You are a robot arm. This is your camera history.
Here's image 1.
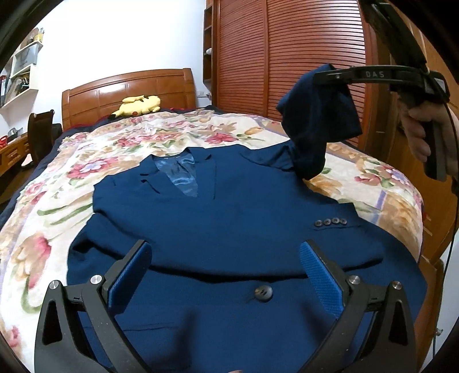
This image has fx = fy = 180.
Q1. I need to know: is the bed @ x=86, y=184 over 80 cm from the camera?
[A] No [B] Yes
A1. [A] No

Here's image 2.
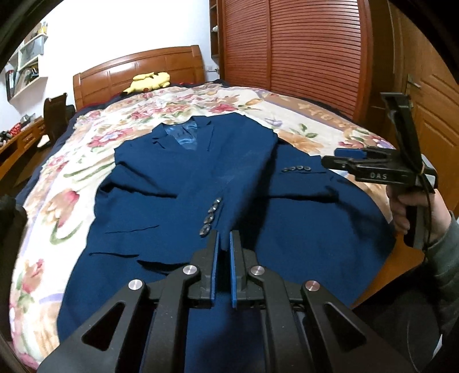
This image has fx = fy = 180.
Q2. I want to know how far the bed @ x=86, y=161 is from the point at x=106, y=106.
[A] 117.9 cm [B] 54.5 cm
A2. [A] 117.9 cm

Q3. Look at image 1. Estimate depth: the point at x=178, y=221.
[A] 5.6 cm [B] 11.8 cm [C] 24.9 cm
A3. [C] 24.9 cm

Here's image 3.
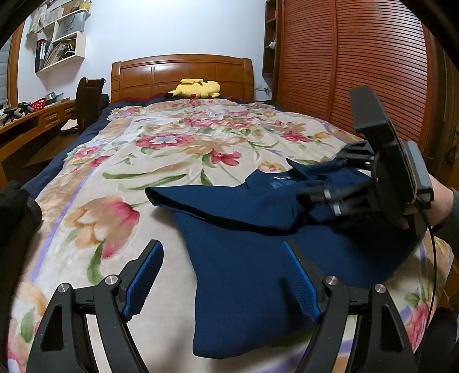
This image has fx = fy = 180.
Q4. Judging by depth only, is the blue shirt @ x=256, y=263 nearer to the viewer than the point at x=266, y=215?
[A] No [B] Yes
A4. [B] Yes

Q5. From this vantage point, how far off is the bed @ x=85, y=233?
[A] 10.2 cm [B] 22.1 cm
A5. [B] 22.1 cm

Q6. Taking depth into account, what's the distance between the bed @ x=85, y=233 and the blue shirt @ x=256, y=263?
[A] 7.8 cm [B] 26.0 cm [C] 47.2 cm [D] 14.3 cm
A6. [B] 26.0 cm

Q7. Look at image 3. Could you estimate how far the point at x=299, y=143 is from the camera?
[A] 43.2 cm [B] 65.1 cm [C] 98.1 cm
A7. [B] 65.1 cm

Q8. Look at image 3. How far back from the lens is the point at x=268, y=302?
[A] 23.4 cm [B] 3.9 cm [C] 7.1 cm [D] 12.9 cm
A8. [D] 12.9 cm

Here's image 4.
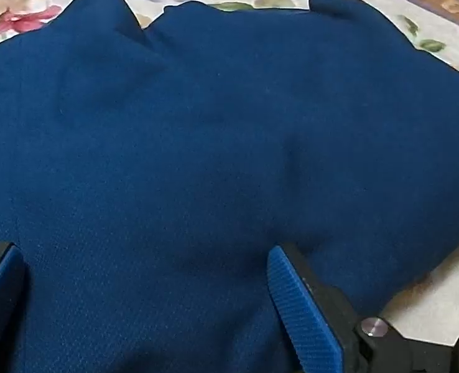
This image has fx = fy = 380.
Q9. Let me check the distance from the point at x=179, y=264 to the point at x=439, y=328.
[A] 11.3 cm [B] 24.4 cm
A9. [A] 11.3 cm

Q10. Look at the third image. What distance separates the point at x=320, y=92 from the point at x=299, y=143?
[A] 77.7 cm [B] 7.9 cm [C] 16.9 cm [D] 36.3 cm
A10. [A] 77.7 cm

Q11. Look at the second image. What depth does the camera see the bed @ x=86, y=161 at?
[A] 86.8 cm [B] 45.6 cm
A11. [B] 45.6 cm

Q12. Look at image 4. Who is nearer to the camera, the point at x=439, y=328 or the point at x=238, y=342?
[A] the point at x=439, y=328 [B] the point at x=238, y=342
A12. [B] the point at x=238, y=342

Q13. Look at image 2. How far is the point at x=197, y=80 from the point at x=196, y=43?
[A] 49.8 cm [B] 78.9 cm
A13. [A] 49.8 cm

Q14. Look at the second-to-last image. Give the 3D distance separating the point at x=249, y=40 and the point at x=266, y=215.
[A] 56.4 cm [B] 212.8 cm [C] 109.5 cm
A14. [B] 212.8 cm

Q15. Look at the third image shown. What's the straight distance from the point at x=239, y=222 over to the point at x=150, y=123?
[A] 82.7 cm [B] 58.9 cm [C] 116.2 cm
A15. [A] 82.7 cm

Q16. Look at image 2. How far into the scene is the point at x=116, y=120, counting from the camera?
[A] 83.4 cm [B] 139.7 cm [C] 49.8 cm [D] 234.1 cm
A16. [A] 83.4 cm

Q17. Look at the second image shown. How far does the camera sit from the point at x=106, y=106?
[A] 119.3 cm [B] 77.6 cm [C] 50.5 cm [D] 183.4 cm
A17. [A] 119.3 cm

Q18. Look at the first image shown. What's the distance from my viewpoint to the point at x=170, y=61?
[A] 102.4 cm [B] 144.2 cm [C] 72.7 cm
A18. [B] 144.2 cm

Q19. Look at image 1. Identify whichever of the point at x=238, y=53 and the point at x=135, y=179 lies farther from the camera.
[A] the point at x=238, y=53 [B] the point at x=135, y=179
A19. [A] the point at x=238, y=53

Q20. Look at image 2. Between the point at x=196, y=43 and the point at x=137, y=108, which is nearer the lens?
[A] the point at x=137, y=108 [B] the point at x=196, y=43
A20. [A] the point at x=137, y=108

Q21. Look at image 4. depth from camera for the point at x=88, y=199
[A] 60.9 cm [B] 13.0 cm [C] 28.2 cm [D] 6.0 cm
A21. [B] 13.0 cm

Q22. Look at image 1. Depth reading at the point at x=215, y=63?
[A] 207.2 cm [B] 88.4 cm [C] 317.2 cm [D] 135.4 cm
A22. [D] 135.4 cm

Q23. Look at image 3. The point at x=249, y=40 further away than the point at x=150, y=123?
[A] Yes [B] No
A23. [A] Yes

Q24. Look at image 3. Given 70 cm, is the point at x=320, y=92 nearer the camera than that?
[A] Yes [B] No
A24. [B] No

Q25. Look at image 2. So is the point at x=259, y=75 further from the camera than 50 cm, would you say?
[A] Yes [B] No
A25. [A] Yes

